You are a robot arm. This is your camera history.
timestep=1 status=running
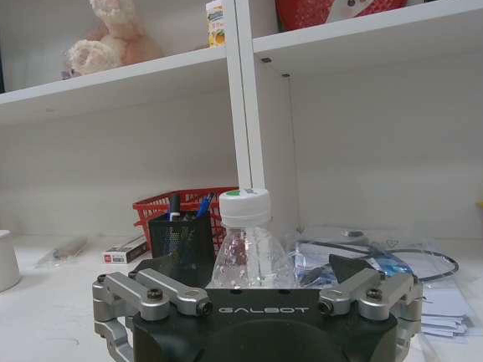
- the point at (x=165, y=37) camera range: 73.1 cm
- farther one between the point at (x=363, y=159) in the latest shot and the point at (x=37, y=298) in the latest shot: The point at (x=363, y=159) in the latest shot
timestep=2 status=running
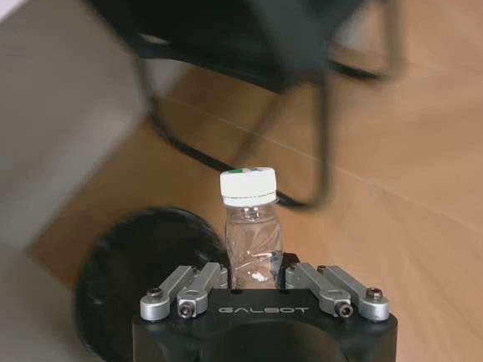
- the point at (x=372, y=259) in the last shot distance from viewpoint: 67.3 cm
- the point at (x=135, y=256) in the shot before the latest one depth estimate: 65.3 cm
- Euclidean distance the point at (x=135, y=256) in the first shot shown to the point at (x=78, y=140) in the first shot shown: 39.5 cm
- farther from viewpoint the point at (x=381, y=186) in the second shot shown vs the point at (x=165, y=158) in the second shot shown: The point at (x=165, y=158) in the second shot shown
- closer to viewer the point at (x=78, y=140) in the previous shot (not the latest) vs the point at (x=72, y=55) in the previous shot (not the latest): The point at (x=72, y=55) in the previous shot (not the latest)
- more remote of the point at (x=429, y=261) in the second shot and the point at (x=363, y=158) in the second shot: The point at (x=363, y=158) in the second shot
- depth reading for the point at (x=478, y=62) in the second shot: 85.3 cm
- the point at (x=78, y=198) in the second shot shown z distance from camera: 87.6 cm
